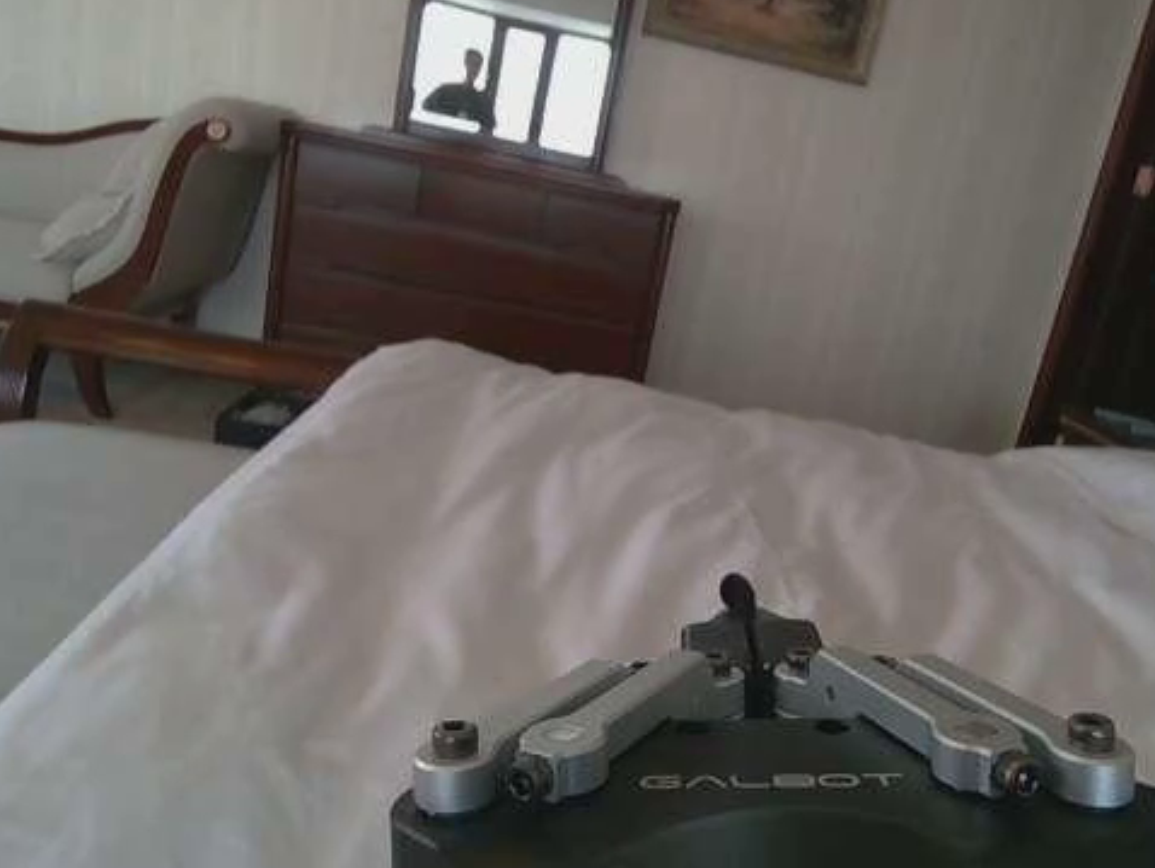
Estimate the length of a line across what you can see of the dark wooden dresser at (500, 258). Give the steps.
True size: about 113.1 cm
Endpoints: (275, 229), (661, 280)
Size in the image = sqrt((661 - 275)^2 + (280 - 229)^2) = 389 px
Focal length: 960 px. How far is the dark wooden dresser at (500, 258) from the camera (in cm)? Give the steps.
Depth = focal length * true size / size in the image = 960 * 113.1 / 389 = 279.1 cm
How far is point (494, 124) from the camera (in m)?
3.161
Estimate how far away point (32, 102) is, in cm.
297.6
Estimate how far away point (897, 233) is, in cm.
347.7
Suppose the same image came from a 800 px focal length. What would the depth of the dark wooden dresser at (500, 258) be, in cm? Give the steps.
Depth = focal length * true size / size in the image = 800 * 113.1 / 389 = 232.6 cm
